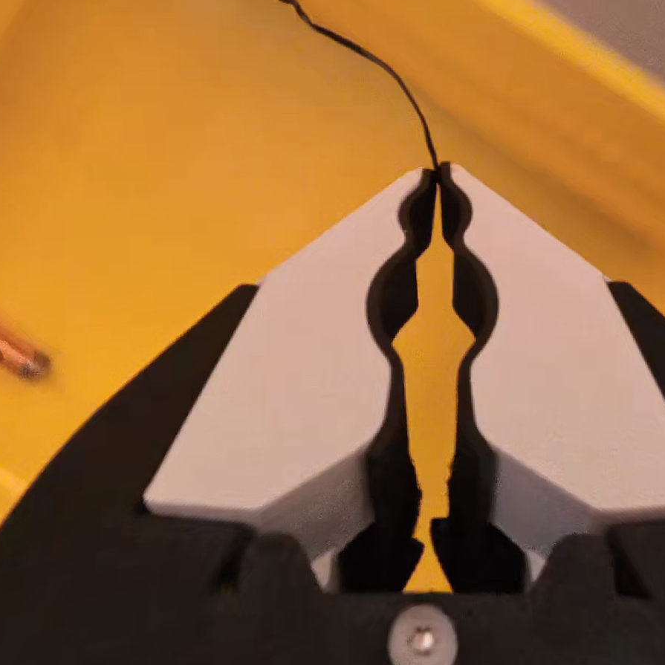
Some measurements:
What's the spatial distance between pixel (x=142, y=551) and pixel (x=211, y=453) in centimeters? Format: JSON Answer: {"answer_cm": 1.2}
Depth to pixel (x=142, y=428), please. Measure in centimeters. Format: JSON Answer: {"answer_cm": 8.2}
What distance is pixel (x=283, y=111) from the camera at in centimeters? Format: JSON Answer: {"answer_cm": 23.5}
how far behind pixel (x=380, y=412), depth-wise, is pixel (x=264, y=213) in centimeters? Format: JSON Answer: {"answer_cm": 16.9}
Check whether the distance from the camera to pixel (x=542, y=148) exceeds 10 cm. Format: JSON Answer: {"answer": true}
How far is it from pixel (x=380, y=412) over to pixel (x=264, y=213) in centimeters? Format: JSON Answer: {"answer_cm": 18.2}
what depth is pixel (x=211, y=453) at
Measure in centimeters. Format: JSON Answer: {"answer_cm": 7.8}
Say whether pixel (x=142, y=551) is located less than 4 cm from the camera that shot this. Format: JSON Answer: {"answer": false}
